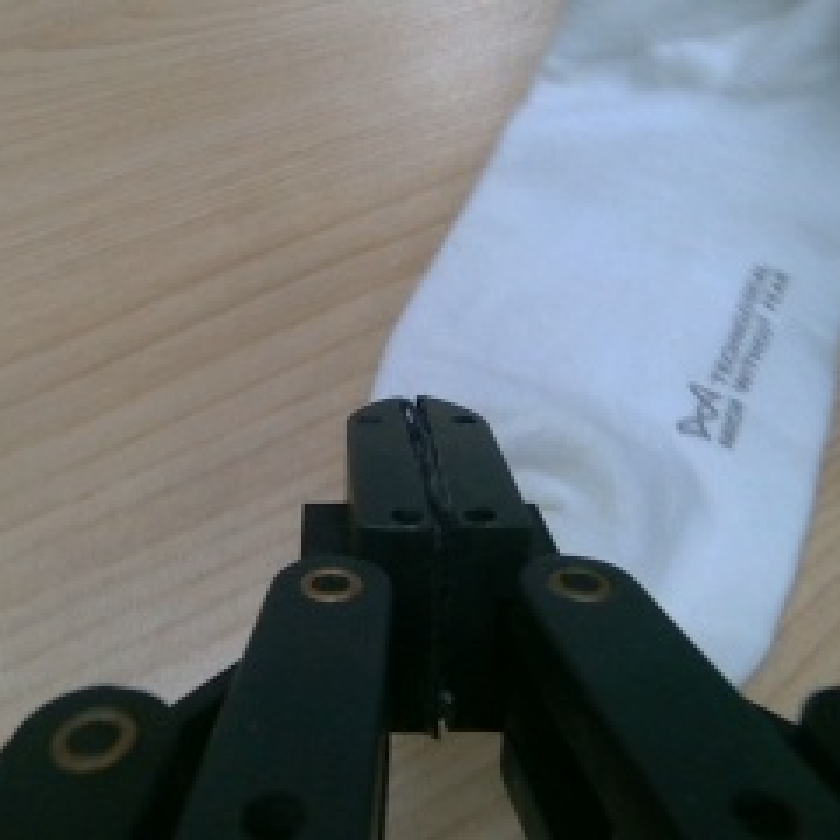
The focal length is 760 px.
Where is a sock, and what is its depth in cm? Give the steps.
Location: (624, 320)
Opposite edges: (471, 203), (835, 358)
Apparent size = sqrt((835 - 471)^2 + (358 - 203)^2) = 396 px
Real size ≈ 8.0 cm
Depth = focal length * real size / apparent size = 760 * 8.0 / 396 = 15.4 cm
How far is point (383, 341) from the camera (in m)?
0.16
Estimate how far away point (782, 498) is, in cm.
13.4
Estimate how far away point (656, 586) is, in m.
0.11
